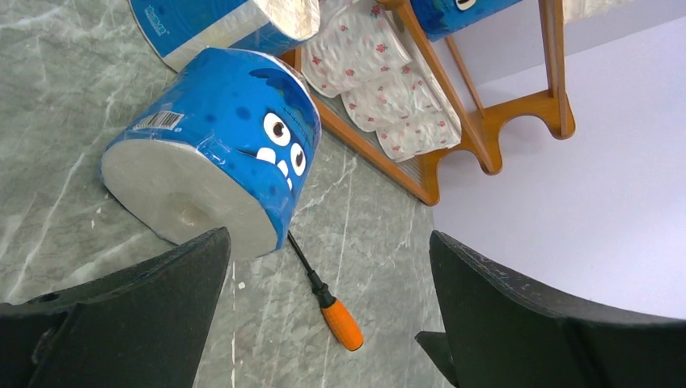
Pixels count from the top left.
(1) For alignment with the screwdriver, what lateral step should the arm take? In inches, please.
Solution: right: 0.1 in
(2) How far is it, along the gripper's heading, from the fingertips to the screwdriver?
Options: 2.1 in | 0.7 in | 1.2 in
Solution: 2.1 in
